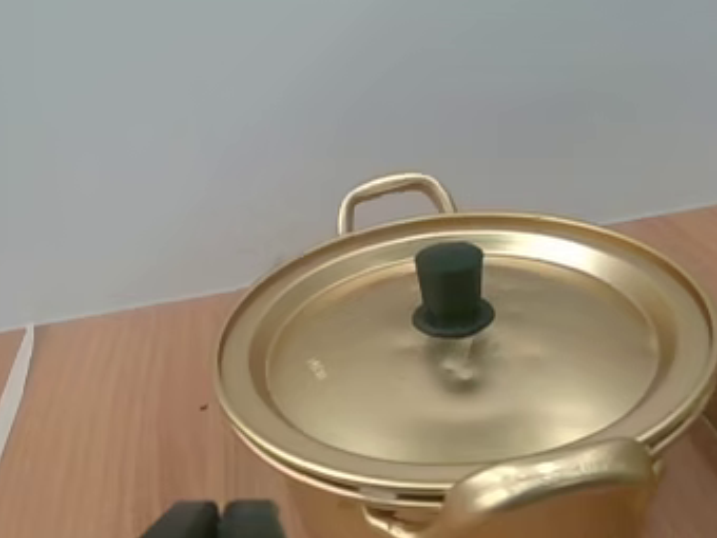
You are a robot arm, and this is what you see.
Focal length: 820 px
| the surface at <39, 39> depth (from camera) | 425 millimeters |
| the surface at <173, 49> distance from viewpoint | 437 millimeters |
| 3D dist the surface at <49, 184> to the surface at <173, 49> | 104 millimeters |
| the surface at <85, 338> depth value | 471 millimeters |
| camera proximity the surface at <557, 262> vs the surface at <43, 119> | The surface at <557, 262> |
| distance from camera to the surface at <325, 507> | 249 millimeters |
